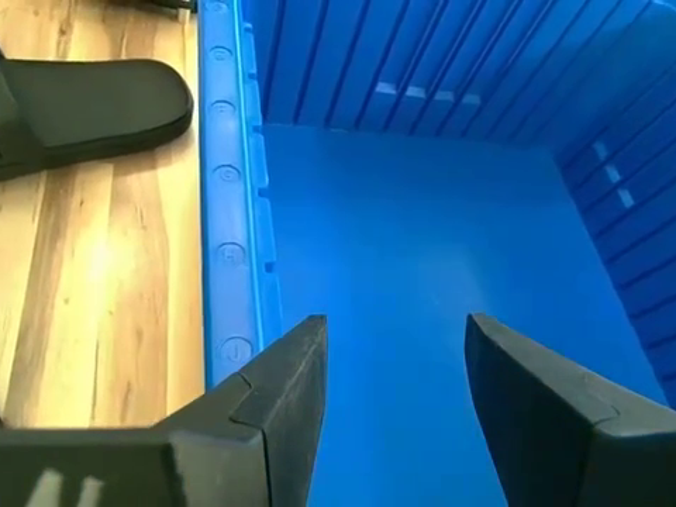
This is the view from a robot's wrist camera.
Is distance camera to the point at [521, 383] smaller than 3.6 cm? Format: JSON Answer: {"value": false}
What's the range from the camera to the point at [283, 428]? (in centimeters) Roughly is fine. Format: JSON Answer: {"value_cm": 7}
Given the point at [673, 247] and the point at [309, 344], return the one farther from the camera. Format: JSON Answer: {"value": "point at [673, 247]"}
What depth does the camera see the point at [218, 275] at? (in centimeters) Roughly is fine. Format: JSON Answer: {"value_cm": 15}
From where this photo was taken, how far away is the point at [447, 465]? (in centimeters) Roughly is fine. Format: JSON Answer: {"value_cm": 32}
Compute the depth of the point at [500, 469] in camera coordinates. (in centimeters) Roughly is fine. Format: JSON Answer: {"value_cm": 8}
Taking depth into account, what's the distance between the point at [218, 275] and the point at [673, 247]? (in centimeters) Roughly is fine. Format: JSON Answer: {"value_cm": 44}
